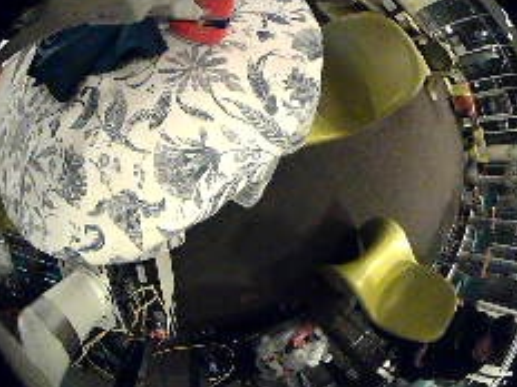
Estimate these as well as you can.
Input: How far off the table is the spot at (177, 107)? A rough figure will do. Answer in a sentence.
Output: It's 0 centimetres up.
